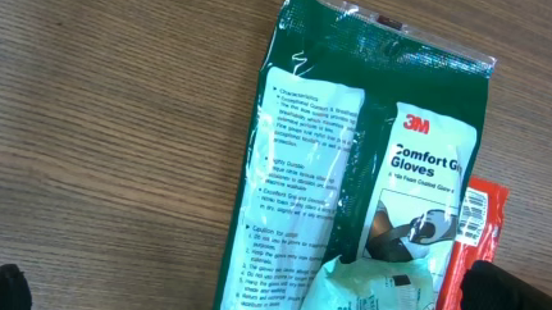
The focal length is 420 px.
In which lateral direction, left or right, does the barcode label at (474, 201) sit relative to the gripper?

right

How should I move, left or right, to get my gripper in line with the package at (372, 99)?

right

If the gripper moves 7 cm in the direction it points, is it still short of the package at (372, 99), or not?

Yes.

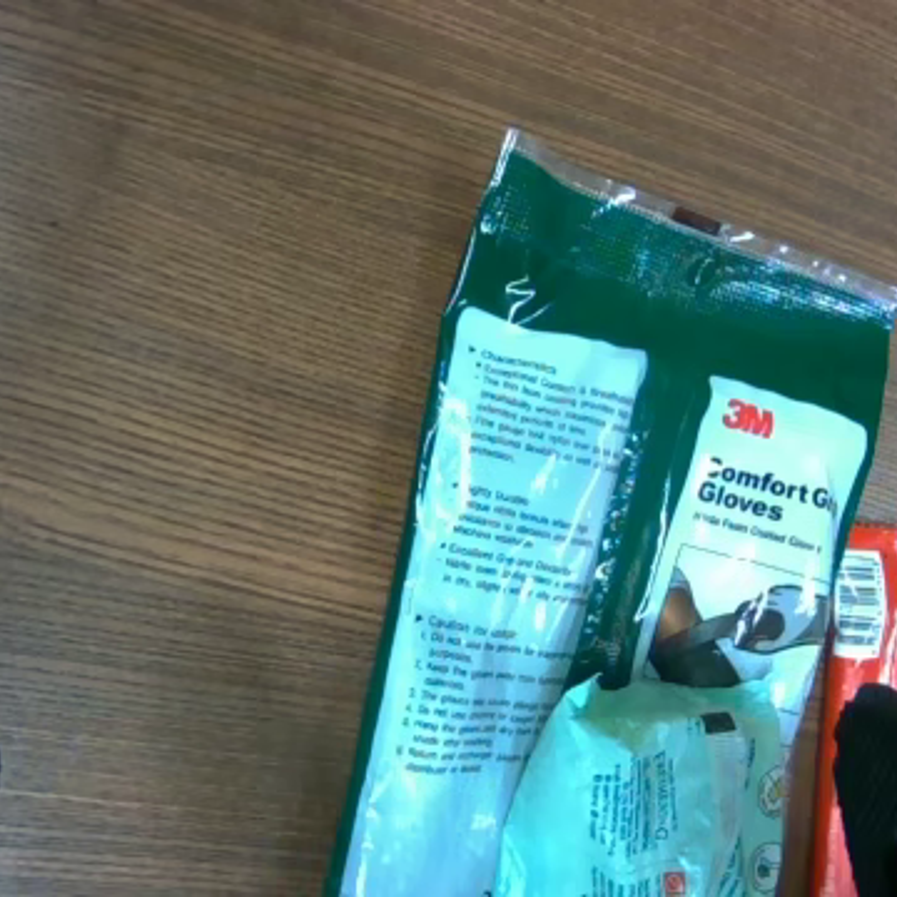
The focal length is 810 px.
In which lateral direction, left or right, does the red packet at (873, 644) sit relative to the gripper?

right

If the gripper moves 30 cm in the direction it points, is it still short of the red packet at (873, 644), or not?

No.

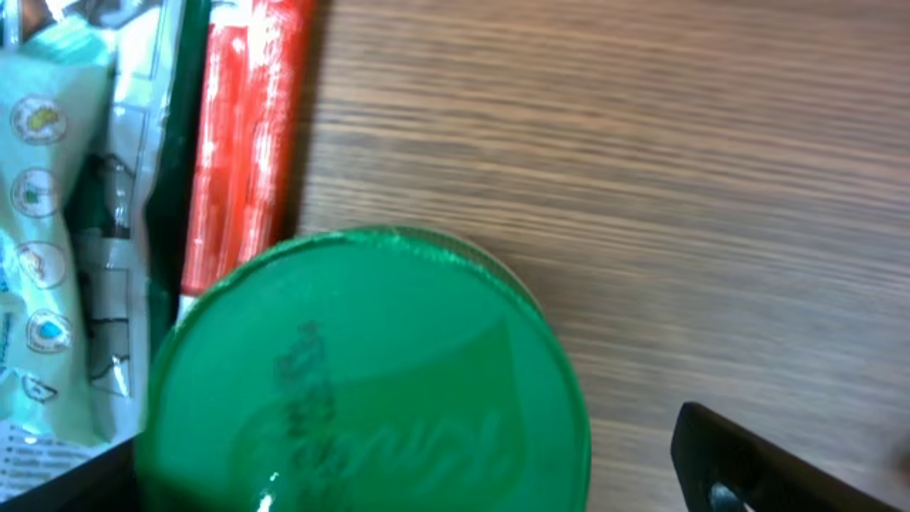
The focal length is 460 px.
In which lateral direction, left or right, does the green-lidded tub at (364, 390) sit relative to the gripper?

left

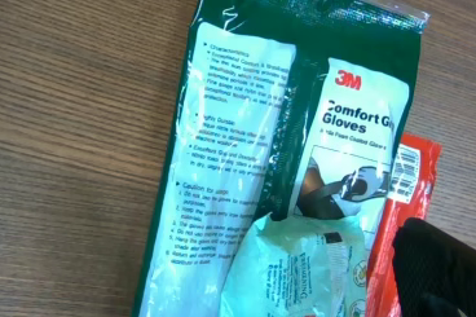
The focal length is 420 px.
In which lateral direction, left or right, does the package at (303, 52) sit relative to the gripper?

right

